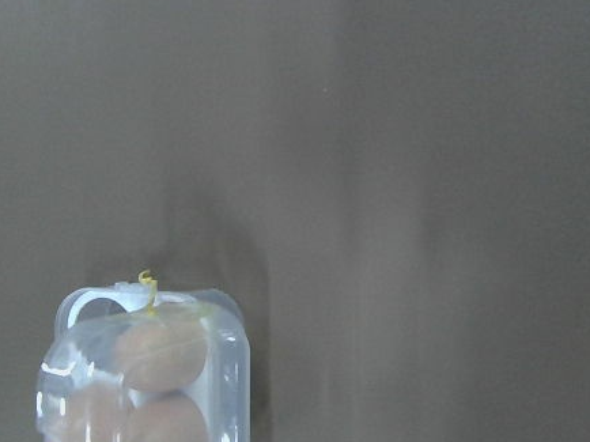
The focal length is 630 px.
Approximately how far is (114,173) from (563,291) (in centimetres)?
26.3

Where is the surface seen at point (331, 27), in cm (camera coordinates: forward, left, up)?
(32.9, -1.9, 10.1)

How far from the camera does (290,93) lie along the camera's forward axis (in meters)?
0.339

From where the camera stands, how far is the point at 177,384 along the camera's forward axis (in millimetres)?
320

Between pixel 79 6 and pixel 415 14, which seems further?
pixel 79 6

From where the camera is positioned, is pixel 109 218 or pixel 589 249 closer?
pixel 589 249

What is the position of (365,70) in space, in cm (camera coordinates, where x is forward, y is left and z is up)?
(32.1, -3.6, 7.8)

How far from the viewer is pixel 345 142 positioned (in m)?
0.326

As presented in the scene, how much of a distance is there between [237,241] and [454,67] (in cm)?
14.9

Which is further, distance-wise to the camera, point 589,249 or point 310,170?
point 310,170

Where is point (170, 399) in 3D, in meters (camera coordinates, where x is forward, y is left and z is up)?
(0.319, 0.062, -0.089)

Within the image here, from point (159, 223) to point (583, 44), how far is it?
24.6cm

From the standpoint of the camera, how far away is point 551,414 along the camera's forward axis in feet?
0.938

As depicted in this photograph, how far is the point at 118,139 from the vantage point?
0.388 metres

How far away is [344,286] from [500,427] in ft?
0.333

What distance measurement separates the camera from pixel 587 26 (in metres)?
0.276

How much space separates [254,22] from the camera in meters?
0.347

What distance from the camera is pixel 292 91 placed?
338 mm

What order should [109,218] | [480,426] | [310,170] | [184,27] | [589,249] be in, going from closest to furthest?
[589,249], [480,426], [310,170], [184,27], [109,218]

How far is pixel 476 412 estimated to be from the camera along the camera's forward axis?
30.0 centimetres

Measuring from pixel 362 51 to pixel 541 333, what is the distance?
0.165m

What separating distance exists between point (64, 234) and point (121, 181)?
0.056 meters

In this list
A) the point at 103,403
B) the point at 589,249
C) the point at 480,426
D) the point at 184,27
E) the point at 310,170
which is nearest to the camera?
the point at 103,403
